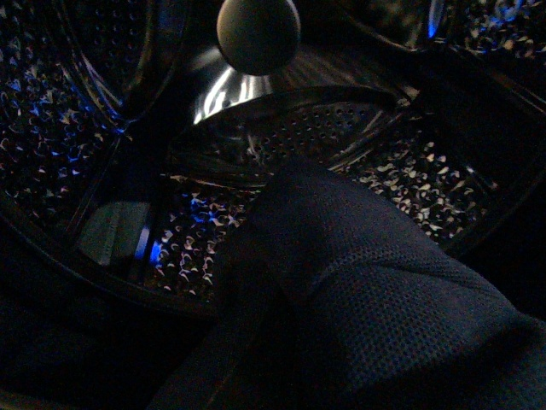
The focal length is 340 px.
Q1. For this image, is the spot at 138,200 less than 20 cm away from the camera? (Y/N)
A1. N

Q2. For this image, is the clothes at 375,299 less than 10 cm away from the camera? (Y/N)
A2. Y

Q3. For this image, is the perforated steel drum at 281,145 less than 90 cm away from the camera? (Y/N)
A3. Y

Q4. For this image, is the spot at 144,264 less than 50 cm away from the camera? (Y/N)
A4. Y

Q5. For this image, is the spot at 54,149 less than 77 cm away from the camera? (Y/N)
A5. Y

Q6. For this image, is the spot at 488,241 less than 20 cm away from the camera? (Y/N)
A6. N

